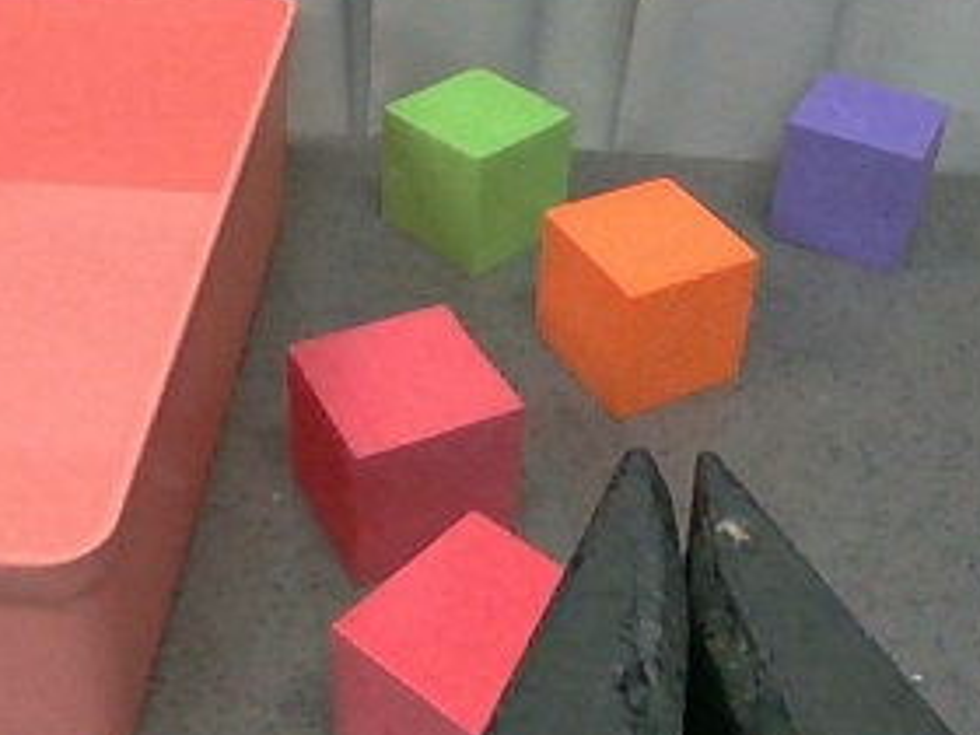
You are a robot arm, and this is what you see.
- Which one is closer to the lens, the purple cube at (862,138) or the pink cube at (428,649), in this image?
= pink cube
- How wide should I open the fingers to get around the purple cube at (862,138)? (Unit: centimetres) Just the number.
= 6.4
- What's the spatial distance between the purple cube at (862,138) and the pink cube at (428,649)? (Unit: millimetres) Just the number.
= 336
